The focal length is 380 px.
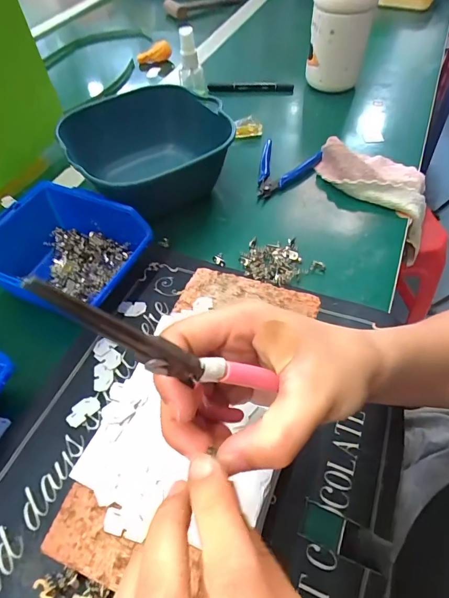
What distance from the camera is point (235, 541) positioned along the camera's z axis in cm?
11.9

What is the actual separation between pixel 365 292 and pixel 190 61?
38.3cm

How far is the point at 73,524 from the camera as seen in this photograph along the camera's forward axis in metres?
0.220

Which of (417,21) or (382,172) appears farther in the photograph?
(417,21)

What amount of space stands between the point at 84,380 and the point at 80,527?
12.5cm

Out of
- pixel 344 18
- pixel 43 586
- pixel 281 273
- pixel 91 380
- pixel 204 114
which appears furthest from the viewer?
pixel 344 18

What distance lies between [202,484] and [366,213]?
15.43 inches

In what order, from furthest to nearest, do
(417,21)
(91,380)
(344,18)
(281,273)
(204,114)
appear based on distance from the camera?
(417,21) → (344,18) → (204,114) → (281,273) → (91,380)

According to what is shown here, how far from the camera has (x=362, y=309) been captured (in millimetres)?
355

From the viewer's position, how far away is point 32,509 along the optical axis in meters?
0.265

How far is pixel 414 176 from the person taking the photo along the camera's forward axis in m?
0.476

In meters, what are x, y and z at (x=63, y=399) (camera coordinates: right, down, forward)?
(-0.133, 0.082, 0.311)

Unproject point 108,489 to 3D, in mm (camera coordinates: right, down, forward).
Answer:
(-69, 114, 227)

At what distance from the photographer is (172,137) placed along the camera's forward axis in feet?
1.593

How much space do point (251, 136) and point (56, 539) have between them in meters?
0.512

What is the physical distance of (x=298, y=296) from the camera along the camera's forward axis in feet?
1.014

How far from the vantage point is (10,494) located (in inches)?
10.64

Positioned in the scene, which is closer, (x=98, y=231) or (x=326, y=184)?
(x=98, y=231)

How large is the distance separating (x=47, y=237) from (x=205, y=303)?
0.704 feet

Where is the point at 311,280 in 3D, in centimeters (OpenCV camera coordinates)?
(8.6, -1.9, 37.8)

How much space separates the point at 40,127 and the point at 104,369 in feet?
1.382

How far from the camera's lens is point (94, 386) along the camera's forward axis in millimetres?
316

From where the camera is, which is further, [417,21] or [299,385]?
[417,21]
